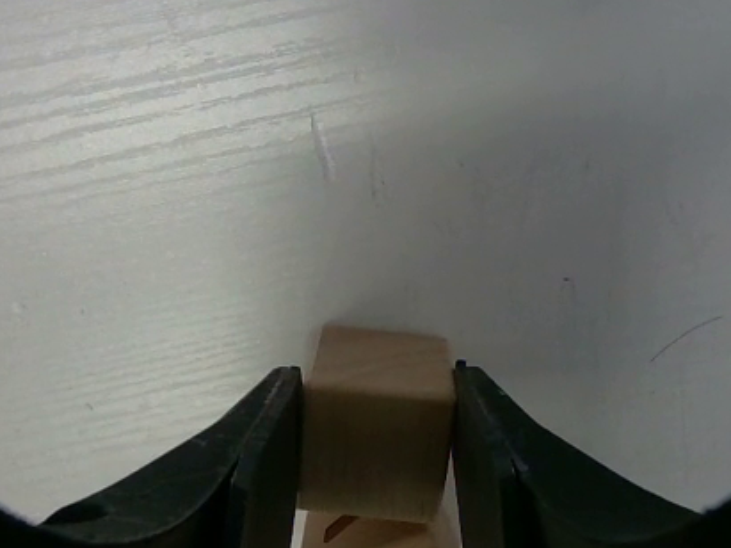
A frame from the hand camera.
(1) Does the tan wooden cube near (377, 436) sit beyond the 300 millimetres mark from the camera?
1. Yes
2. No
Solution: 2
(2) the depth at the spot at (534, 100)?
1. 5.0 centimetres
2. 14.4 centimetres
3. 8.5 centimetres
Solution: 2
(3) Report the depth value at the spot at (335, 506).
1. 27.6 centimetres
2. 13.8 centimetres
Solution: 2
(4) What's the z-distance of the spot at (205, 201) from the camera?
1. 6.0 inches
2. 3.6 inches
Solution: 1
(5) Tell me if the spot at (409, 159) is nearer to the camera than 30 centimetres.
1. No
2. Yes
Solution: 2
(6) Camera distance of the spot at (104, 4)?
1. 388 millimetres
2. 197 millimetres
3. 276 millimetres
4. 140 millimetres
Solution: 4
